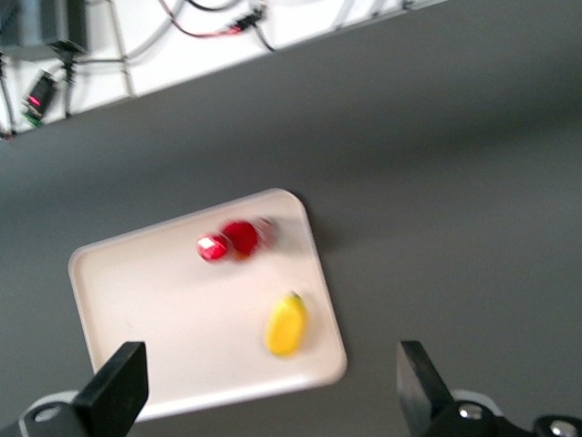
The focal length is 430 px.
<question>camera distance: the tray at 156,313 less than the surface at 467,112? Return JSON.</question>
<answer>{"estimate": false}</answer>
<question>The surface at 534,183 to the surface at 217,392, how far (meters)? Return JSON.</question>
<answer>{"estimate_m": 0.508}</answer>
